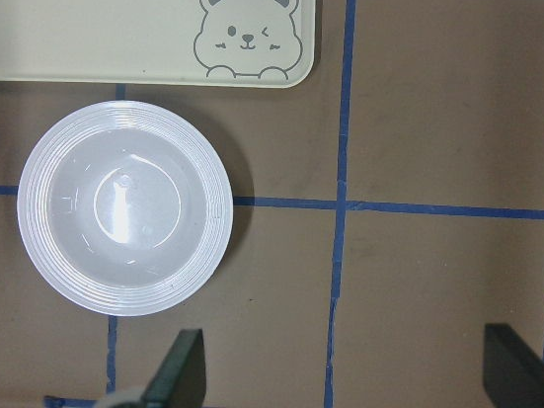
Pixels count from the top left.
For the shortest reach from an image edge to the tray at 137,8, should the arm enter from the left or right edge?
A. right B. left
B.

Would cropping away the left half of the photo leave the plate at 125,198 in it?
A. yes B. no
B.

